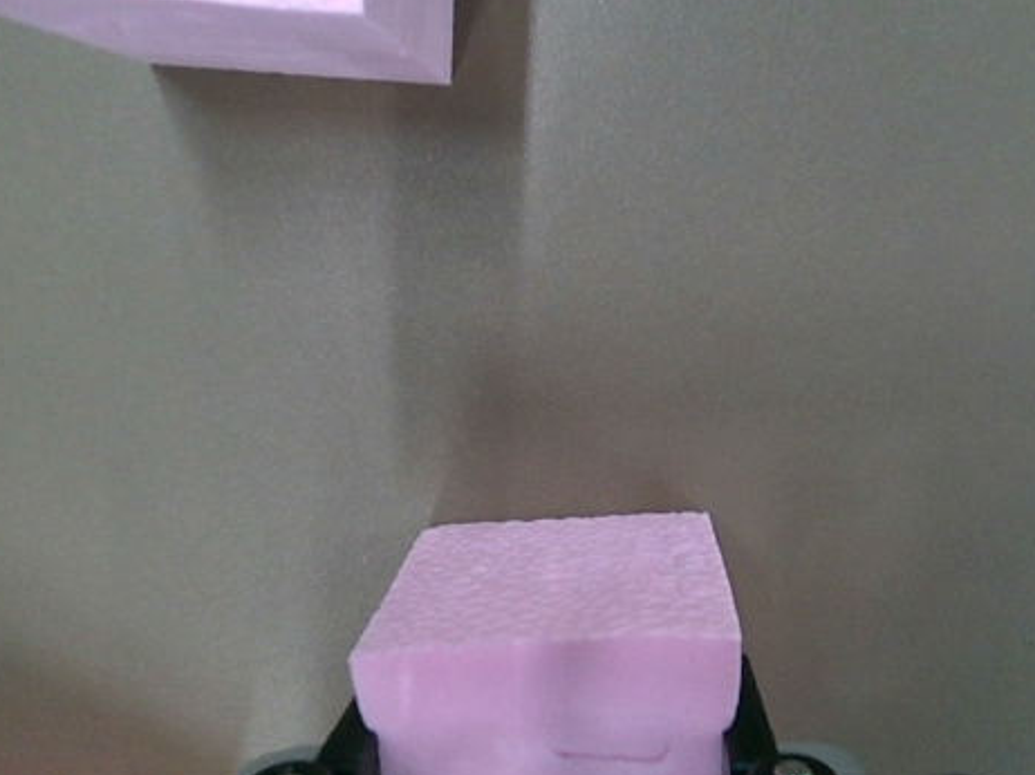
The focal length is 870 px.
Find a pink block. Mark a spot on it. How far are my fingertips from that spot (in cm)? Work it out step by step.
Where the fingertips would meet: pixel (561, 695), depth ≈ 16.4 cm
Pink block: pixel (547, 666), depth ≈ 11.7 cm
Forward = object depth - fingertip depth = 11.7 - 16.4 = -4.7 cm
Right of the fingertips ≈ 0.1 cm
Down from the fingertips ≈ -2.1 cm
Distance = √(forward² + right² + down²) = √((-4.7)² + 0.1² + (-2.1)²) = 5.1 cm
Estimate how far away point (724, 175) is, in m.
0.17
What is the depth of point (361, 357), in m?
0.17
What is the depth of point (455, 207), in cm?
16.6
